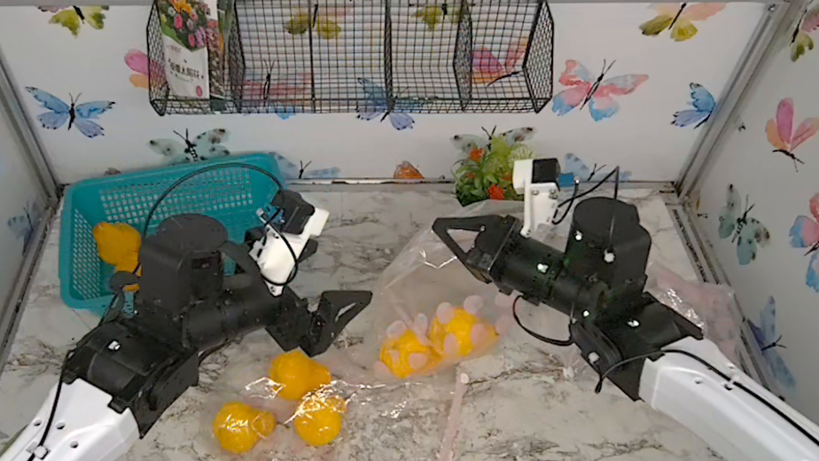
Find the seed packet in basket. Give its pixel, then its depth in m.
(187, 25), 0.908 m
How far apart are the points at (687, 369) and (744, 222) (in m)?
0.700
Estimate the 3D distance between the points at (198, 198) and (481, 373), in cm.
55.6
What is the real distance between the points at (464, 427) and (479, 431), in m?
0.022
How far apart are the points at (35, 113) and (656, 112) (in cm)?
106.7
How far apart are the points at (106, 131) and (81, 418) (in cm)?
80.3
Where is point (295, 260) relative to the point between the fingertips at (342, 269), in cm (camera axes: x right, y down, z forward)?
-5.0, -1.0, 1.5
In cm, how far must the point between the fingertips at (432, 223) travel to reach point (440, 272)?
6.0
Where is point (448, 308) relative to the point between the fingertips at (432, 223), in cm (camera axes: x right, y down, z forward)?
2.7, 10.0, 5.8
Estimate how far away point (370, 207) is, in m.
1.202
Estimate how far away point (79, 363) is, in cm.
51.3
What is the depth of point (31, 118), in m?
1.142
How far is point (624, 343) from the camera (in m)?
0.582
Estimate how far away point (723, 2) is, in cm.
99.6
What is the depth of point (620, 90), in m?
1.125
